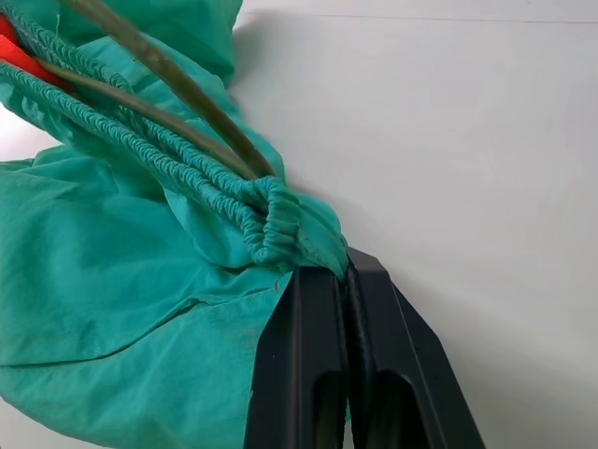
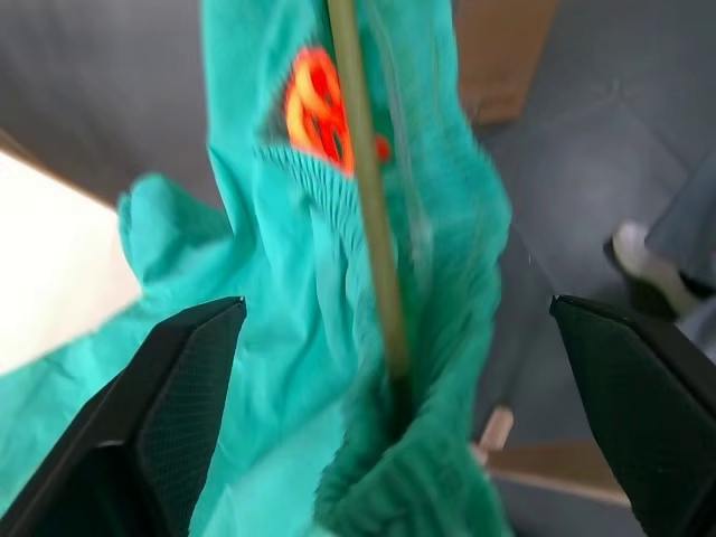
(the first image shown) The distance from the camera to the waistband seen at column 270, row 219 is 0.08m.
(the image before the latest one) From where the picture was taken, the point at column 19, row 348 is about 0.13m away.
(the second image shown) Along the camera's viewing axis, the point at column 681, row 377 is 0.07m out.
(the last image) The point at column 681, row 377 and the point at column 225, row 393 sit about 0.08m from each other.
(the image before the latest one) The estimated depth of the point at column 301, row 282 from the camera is 0.07m.
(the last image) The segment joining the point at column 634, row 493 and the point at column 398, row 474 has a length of 0.04m.
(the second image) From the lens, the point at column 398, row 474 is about 0.07m away.
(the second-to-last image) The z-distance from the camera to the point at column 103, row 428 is 0.11m.
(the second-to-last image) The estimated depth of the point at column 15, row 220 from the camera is 0.16m.
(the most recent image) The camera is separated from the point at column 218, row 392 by 0.09m.
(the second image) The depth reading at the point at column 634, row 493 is 0.08m.
